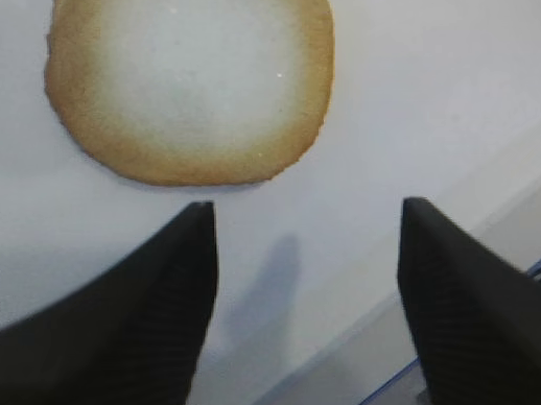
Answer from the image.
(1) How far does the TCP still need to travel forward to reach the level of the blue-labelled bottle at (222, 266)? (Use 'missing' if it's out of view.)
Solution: missing
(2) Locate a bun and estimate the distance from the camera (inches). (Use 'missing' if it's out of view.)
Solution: (192, 48), 6.8in
